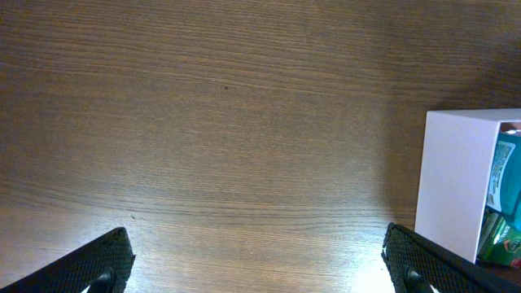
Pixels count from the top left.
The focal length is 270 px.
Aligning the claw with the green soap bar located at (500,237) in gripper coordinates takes 26.9 centimeters right and 14.9 centimeters down.
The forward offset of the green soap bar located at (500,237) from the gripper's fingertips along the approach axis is 15.0 centimeters.
